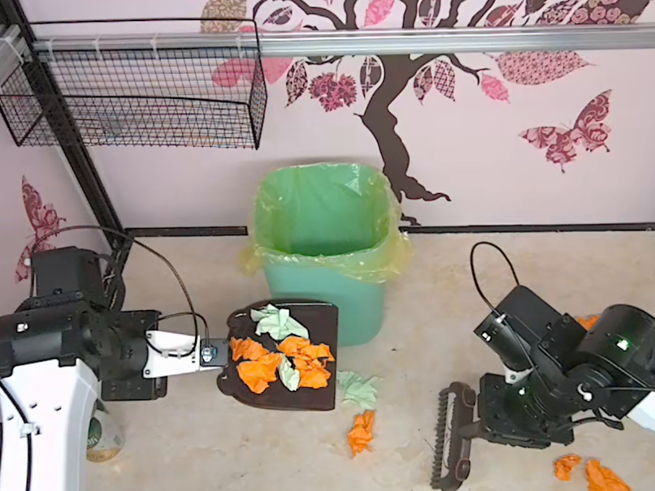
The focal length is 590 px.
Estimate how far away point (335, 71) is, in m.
1.004
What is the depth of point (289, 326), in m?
0.784
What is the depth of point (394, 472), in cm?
90.9
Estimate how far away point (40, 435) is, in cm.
44.2
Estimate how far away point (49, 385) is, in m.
0.463
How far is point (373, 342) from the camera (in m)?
1.070
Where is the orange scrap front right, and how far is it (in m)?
(601, 479), 0.877 m
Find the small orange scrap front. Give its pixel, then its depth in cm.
(563, 467), 89.8 cm
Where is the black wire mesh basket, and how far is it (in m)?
(217, 101), 0.839 m
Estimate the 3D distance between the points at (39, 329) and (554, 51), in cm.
88.5
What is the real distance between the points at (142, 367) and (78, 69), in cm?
56.6
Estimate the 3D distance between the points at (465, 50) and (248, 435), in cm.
72.8
